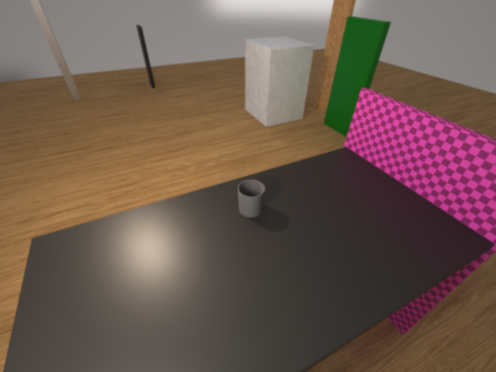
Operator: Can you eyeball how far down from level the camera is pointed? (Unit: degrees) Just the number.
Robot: 40
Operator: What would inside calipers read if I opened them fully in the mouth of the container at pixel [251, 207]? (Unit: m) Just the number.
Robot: 0.076
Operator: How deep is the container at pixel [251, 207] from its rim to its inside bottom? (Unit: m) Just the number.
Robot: 0.081
